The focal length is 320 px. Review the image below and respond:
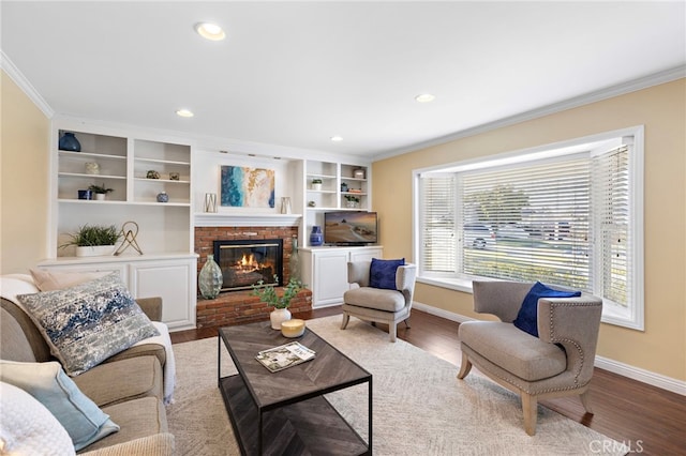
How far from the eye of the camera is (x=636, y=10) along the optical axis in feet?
5.59

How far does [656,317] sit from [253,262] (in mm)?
4463

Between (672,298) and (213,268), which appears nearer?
(672,298)

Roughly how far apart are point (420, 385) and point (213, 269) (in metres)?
2.97

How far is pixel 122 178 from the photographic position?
3.67 metres

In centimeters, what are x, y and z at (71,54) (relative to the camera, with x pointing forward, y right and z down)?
(214, -184, -118)

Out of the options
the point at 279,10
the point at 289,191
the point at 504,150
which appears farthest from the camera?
the point at 289,191

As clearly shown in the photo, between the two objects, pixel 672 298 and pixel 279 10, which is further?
pixel 672 298

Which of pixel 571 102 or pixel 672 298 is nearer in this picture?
pixel 672 298

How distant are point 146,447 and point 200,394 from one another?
4.82 feet

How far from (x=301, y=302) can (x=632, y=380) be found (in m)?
3.56

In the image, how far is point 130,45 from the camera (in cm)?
203

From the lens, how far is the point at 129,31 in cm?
189

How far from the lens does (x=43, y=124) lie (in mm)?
3094

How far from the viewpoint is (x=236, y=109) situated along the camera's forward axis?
10.4 feet

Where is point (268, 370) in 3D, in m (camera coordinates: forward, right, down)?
(1.75, -0.41, 0.79)

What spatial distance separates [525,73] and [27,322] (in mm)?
3533

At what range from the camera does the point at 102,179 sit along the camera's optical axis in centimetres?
380

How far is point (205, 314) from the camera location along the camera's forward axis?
153 inches

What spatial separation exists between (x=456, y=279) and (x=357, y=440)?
310 cm

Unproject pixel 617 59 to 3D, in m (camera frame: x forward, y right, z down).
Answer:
(2.21, 1.91, -1.17)

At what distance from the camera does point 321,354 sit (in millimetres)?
1953

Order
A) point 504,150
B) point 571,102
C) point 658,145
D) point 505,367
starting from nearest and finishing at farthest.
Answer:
point 505,367 → point 658,145 → point 571,102 → point 504,150
